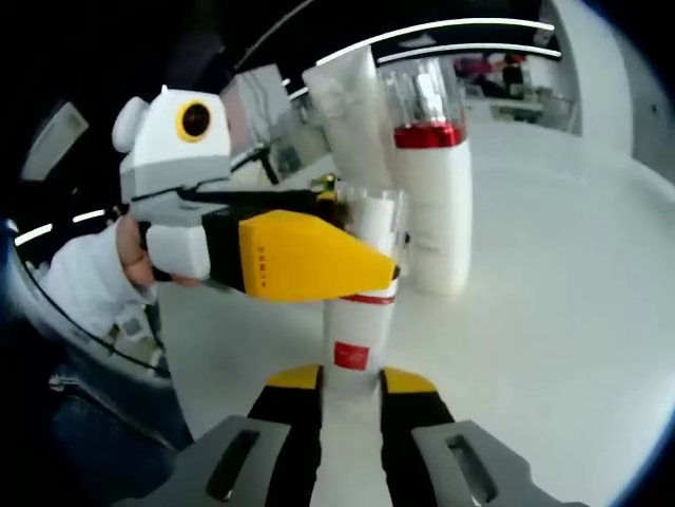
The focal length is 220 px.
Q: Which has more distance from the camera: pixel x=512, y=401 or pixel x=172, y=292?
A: Pixel x=172, y=292
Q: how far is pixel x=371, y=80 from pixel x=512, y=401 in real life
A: 211 millimeters
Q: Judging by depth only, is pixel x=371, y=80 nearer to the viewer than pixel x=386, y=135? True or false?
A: True
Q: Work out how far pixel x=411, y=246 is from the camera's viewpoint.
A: 158 millimeters
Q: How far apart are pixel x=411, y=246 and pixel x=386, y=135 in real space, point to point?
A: 79 millimeters
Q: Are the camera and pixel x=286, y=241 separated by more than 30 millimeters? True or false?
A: True
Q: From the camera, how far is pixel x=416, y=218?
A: 132 millimeters
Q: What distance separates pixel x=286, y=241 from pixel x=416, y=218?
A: 94 millimeters
